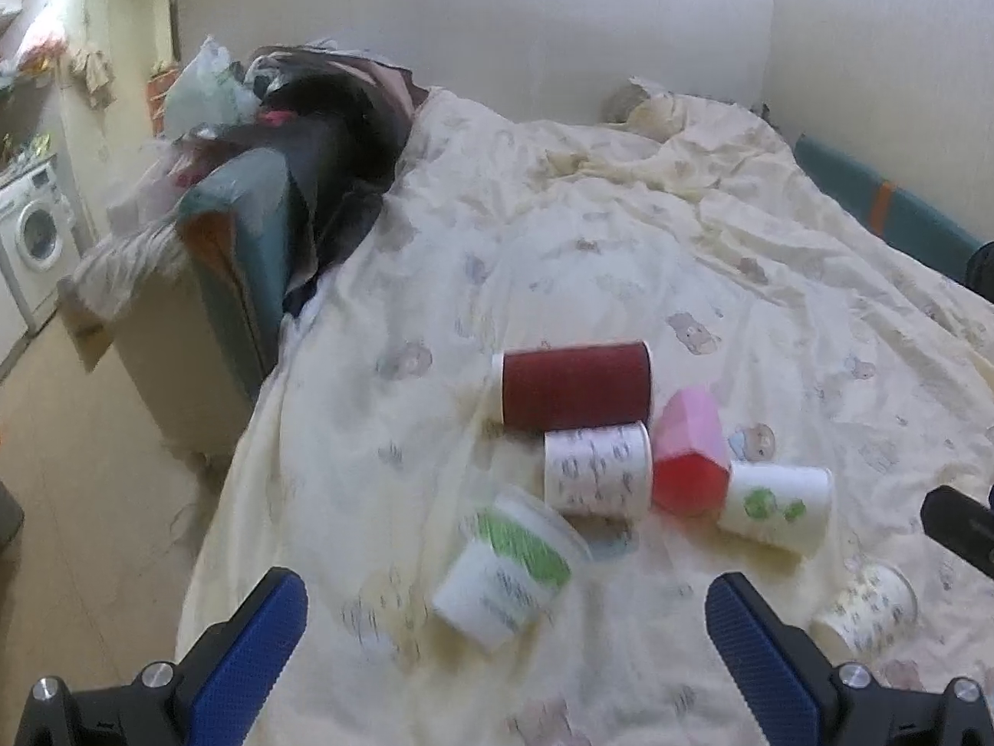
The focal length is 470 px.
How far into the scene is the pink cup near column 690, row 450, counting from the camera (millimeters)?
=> 324 millimeters or so.
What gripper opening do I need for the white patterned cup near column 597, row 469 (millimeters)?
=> Approximately 73 millimeters.
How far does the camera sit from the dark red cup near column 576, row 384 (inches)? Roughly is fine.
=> Close to 14 inches.
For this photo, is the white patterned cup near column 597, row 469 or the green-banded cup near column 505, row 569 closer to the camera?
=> The closer one is the green-banded cup.
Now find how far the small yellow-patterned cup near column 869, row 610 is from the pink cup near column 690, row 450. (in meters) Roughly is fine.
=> Somewhere around 0.18 meters.
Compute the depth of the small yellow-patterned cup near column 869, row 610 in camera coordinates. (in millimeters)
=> About 235 millimeters from the camera.
